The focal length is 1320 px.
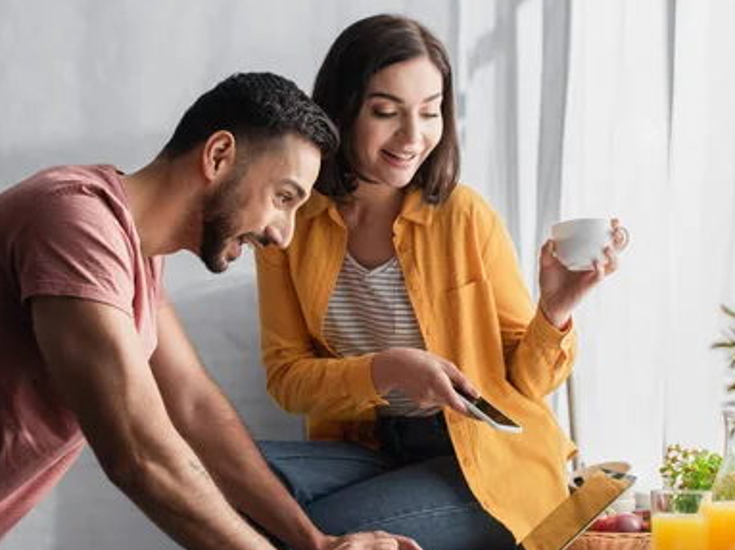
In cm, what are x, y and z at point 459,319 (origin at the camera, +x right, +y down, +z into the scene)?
(17, 8, 245)

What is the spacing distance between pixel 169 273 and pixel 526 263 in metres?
1.03

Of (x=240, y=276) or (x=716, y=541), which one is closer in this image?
(x=716, y=541)

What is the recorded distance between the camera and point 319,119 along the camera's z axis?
5.95 feet

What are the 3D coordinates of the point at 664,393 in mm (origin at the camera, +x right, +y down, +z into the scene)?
(542, 217, 2433)

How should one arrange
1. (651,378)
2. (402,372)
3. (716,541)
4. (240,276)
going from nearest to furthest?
(716,541), (402,372), (651,378), (240,276)

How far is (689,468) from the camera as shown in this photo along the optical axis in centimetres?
194

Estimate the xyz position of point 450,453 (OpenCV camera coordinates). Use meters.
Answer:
(0.15, 0.33, 2.45)

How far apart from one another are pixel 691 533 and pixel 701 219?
0.92m

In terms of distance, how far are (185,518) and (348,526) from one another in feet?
2.30

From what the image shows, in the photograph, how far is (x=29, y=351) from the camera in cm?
164

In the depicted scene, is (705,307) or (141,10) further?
(141,10)

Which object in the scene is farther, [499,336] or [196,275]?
[196,275]

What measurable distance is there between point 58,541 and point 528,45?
190 cm

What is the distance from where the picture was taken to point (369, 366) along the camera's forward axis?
227 centimetres

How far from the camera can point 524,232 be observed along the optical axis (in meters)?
3.40

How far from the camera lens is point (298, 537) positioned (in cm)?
190

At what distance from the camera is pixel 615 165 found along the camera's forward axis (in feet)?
8.88

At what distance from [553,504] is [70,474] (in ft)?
5.97

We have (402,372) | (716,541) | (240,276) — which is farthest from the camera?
(240,276)

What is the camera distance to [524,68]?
3.41 m

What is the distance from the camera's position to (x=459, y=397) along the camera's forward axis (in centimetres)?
197

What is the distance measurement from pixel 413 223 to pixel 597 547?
0.78m
